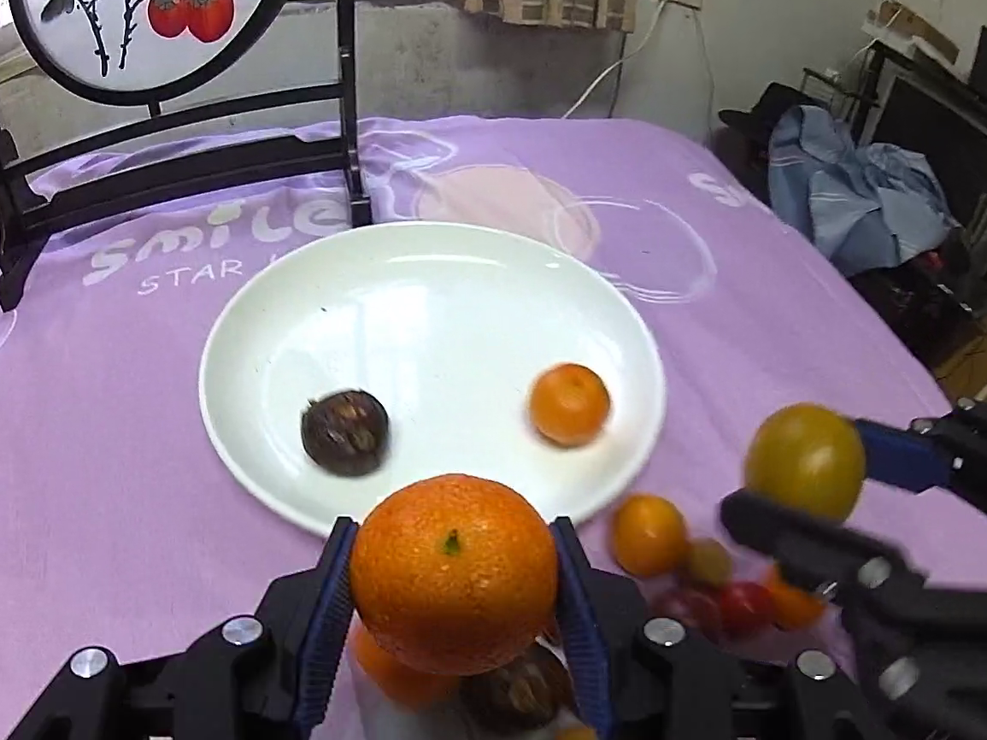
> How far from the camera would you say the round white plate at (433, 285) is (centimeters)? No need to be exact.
Roughly 35 cm from the viewpoint.
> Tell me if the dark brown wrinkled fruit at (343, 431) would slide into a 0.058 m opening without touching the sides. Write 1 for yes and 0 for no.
1
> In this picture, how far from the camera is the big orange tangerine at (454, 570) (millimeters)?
Roughly 93 mm from the viewpoint.
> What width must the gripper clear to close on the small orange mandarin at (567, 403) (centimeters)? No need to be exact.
I'd say 4 cm.
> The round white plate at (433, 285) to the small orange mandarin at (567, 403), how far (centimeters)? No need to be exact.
Best guess: 15 cm.
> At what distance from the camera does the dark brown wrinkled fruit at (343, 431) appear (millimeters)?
The camera is 241 mm from the dark brown wrinkled fruit at (343, 431).
